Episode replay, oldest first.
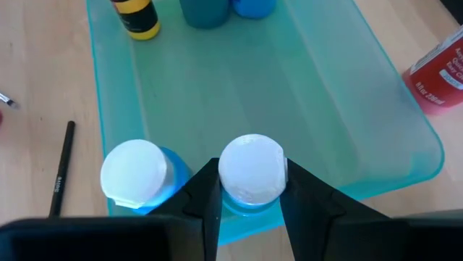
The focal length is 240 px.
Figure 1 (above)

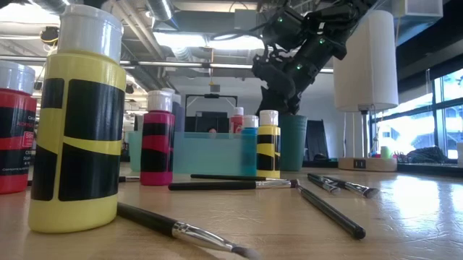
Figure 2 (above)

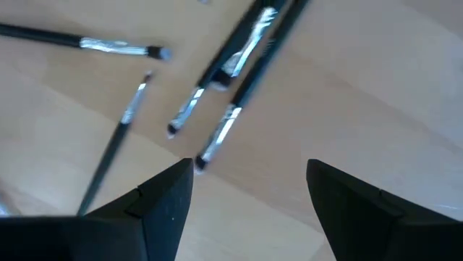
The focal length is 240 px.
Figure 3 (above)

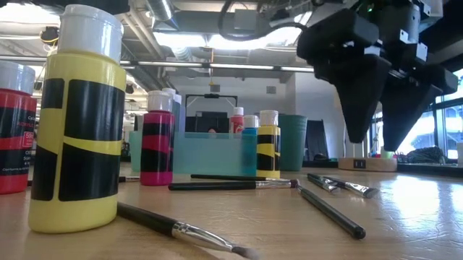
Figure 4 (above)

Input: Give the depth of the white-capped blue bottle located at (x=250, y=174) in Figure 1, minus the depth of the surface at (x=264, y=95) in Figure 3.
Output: -5.8 cm
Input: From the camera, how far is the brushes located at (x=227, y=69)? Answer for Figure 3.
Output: 13.9 cm
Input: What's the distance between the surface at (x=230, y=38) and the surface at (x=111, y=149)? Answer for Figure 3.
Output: 11.1 cm
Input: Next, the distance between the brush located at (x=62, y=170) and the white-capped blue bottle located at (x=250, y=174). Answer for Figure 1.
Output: 18.0 cm
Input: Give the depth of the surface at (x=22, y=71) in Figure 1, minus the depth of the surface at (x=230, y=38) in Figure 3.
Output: 9.1 cm
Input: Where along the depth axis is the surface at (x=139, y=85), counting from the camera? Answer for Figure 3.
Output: 15.1 cm
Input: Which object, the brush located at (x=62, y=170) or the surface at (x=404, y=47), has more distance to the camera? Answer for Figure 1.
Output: the surface at (x=404, y=47)
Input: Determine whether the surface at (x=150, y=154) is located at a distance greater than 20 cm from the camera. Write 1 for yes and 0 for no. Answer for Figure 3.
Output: 0
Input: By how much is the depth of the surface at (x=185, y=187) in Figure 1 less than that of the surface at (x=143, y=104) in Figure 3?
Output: 7.9 cm
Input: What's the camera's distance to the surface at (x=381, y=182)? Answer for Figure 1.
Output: 18.8 cm
